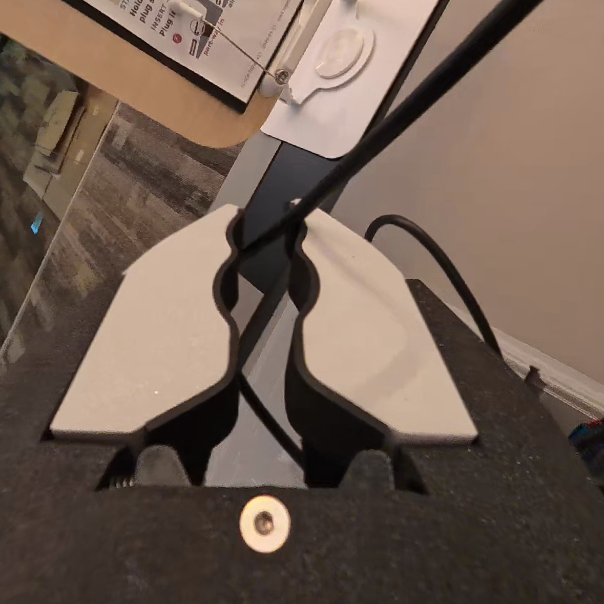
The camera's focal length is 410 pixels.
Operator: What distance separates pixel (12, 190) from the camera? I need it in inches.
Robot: 128
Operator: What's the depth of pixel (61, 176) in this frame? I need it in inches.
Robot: 104
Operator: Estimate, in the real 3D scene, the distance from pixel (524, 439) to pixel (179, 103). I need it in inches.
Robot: 12
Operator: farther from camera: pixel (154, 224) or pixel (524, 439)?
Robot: pixel (154, 224)
